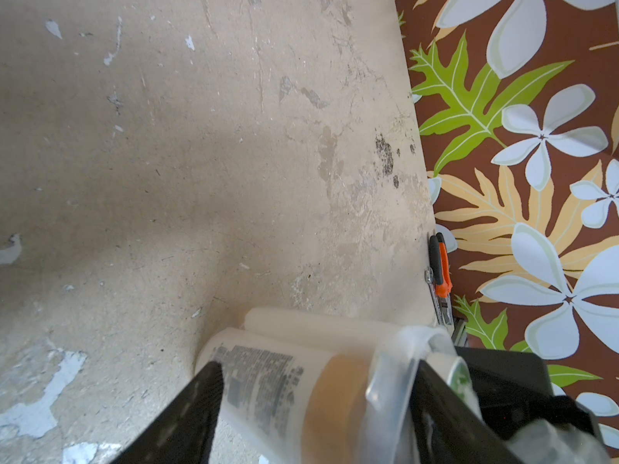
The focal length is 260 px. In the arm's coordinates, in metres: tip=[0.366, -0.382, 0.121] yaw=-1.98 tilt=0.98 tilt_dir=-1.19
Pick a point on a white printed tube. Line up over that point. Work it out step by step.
White printed tube: pixel (262, 381)
Going straight down, the gripper lands at: (196, 332)
Gap right in the picture ≈ 0.003 m
Gap up in the picture ≈ -0.012 m
Picture right, in the arm's axes = (cos(yaw), sin(yaw)) = (cos(-1.98), sin(-1.98)) = (-0.398, -0.917)
Picture up, in the arm's axes = (-sin(yaw), cos(yaw)) = (0.917, -0.398)
Move = gap right × picture right + gap up × picture up = 0.003 × (-0.398, -0.917) + (-0.012) × (0.917, -0.398) = (-0.012, 0.002) m
Goal = tip + move = (0.366, -0.382) + (-0.012, 0.002) = (0.354, -0.380) m
Distance to move = √((-0.012)² + 0.002²) = 0.012 m
Lined up to begin with (within 0.02 m)? 0.012 < 0.02, so yes
